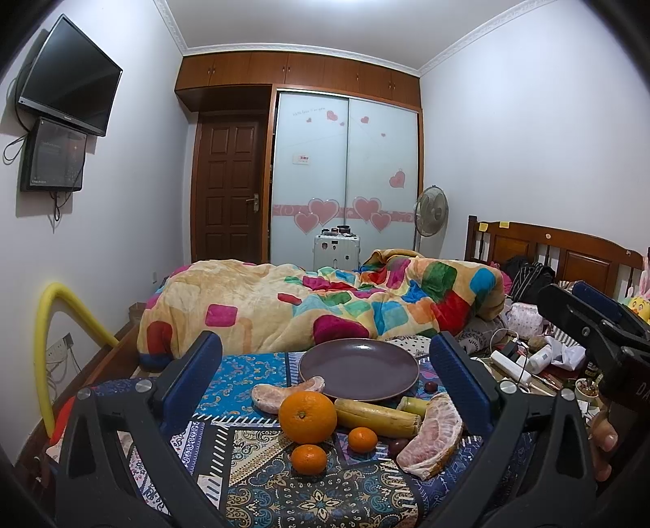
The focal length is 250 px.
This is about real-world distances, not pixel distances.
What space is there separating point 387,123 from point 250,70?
146.4 cm

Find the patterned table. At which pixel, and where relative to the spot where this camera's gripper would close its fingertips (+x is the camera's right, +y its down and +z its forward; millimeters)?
(260, 455), offset (-72, 179, 77)

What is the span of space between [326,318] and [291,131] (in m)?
1.968

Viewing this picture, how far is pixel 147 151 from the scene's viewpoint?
58.51 inches

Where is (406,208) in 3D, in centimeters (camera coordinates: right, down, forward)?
(80.1, -53.7, 237.0)

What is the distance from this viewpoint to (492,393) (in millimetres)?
62

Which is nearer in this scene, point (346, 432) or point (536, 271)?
point (346, 432)

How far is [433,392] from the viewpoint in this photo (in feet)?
1.058

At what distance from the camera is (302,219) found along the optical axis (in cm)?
222.8

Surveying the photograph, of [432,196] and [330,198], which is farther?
[330,198]

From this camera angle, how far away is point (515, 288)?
3.328 feet

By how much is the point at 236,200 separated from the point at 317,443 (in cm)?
272.9

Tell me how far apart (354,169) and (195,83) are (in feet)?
5.963

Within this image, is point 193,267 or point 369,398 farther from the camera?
point 193,267

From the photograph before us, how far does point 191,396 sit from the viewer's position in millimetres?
74

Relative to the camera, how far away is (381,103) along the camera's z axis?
2.109 meters

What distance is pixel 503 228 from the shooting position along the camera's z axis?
52.63 inches

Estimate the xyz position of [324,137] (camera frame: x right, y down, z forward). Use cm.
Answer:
(-0.9, -115.5, 211.2)
